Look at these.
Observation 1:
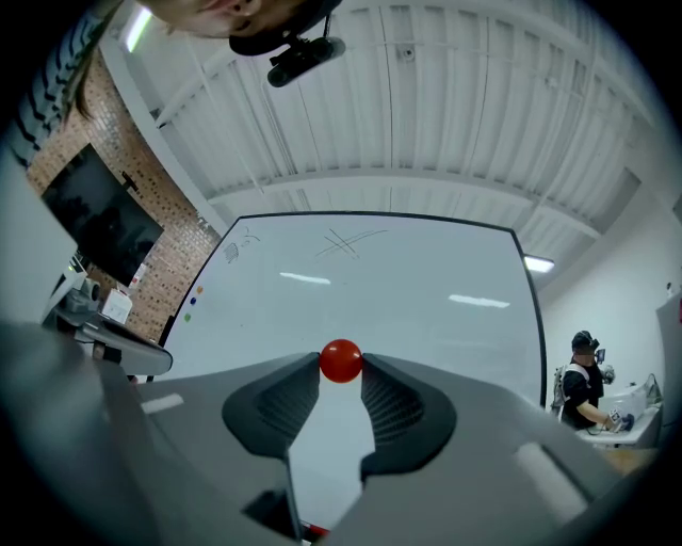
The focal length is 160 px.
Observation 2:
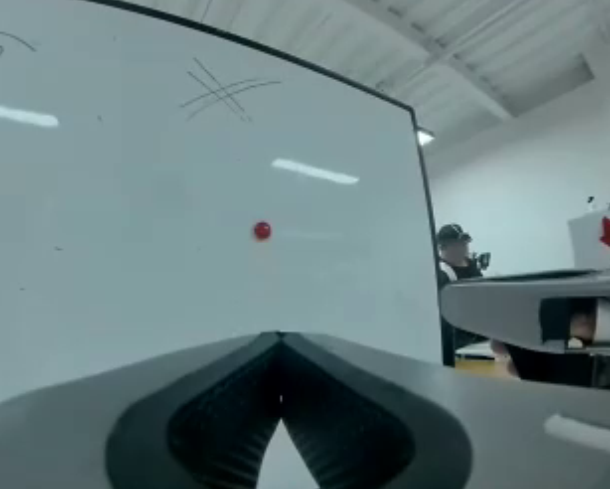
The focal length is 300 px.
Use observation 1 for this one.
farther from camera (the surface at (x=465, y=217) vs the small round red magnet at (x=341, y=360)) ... the surface at (x=465, y=217)
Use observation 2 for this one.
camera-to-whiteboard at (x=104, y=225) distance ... 0.37 metres
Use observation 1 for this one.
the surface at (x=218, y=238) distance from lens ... 2.27 metres
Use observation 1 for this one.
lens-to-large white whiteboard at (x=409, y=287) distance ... 0.38 metres
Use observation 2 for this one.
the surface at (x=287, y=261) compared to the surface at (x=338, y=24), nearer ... the surface at (x=287, y=261)
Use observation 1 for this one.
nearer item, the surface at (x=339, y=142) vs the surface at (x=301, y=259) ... the surface at (x=301, y=259)
